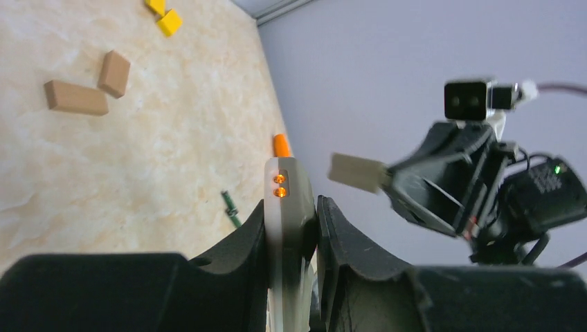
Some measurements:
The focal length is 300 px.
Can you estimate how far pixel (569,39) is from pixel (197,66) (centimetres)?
79.7 cm
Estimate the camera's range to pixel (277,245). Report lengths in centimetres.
11.0 cm
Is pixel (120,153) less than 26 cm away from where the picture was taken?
no
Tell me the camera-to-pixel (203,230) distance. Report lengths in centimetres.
42.2 cm
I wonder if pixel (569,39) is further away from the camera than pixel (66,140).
yes
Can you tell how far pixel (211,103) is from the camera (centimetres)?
52.6 cm
